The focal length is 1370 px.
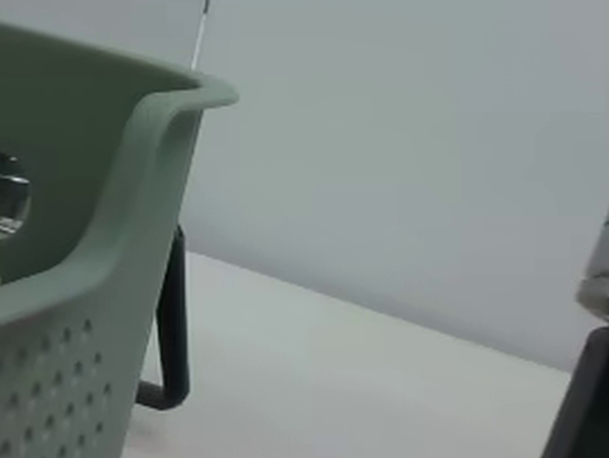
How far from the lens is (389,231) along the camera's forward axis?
938mm

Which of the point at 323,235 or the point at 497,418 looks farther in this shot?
the point at 323,235

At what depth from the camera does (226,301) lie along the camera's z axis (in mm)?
870

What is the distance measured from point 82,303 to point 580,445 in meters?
0.12

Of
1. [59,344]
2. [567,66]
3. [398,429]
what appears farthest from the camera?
[567,66]

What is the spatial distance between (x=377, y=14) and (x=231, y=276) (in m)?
0.20

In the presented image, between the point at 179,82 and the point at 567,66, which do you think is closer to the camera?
the point at 179,82

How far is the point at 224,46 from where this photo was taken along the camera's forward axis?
96.5cm

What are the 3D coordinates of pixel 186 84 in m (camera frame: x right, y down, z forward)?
(-0.031, -0.038, 0.358)

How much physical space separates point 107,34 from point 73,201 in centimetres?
62.2

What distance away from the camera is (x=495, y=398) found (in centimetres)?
80.6

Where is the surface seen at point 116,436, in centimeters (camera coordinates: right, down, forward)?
(-4.7, 5.2, 34.7)

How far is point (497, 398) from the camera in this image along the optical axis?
80.7cm

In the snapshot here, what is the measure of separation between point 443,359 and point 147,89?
0.51 meters

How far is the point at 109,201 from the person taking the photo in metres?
0.29

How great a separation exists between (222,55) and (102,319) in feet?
2.19

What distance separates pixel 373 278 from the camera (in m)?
0.95

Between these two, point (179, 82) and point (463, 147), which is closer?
point (179, 82)

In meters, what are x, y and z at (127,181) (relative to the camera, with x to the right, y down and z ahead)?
(-0.038, -0.010, 0.294)

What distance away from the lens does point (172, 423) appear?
25.55 inches

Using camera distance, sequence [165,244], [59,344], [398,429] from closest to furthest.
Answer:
[59,344], [165,244], [398,429]

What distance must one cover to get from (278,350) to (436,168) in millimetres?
198

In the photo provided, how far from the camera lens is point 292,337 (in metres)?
0.83
